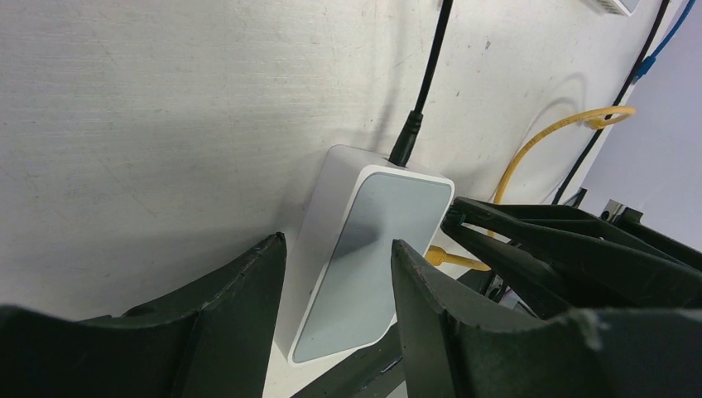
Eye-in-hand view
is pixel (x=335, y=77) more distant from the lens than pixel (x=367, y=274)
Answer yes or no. no
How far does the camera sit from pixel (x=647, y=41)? around 47.7 cm
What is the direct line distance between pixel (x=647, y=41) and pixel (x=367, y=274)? around 56.2 cm
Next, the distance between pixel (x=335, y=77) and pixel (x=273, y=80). around 2.7 cm
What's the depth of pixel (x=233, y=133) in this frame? around 11.3 cm
